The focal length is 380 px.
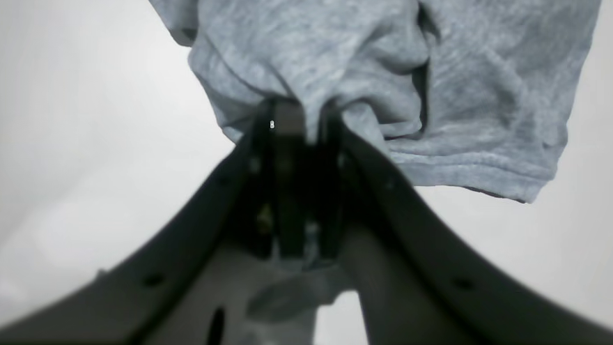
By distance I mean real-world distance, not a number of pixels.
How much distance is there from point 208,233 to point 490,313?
0.047m

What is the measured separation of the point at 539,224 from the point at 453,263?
0.215 metres

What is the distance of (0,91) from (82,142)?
0.150ft

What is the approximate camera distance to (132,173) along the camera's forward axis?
202 millimetres

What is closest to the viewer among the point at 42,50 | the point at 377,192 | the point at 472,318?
the point at 472,318

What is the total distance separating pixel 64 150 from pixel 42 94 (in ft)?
0.099

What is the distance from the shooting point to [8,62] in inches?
7.25

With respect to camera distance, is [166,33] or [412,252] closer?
[412,252]

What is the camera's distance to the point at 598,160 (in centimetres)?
24.1

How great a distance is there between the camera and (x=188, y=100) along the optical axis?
202mm

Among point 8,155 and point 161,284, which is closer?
point 161,284

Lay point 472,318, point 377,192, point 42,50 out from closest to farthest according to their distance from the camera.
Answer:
point 472,318 → point 377,192 → point 42,50

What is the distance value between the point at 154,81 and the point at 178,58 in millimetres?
18

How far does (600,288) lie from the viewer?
0.841 ft

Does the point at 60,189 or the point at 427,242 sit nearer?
the point at 427,242

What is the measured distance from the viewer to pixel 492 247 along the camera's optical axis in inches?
9.19

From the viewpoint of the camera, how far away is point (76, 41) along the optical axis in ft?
0.617

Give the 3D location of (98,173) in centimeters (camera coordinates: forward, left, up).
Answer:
(19.9, 10.9, 0.0)

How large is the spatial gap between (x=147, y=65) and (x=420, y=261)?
0.181 m

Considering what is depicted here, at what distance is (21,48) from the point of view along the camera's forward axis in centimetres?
18.4

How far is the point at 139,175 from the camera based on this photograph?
0.203 m

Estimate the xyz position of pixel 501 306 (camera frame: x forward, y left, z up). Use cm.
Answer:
(5.5, -2.7, -1.9)

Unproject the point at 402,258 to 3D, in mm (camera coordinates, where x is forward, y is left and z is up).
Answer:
(67, -16, -14)
